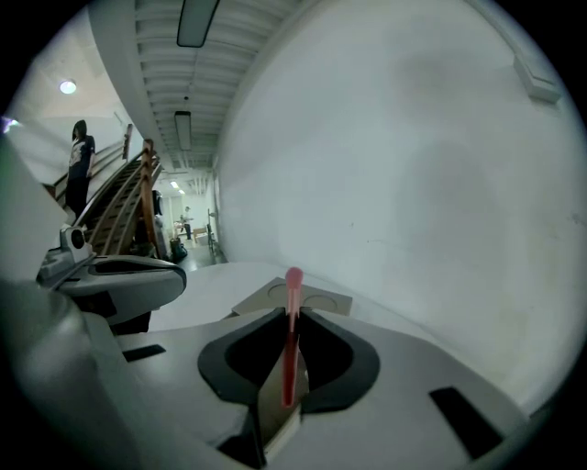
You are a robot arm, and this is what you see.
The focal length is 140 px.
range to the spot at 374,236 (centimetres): 33.2
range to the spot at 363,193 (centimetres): 34.2
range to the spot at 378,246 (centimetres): 32.5
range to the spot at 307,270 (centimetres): 58.9
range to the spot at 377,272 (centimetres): 33.4
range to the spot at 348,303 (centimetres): 31.2
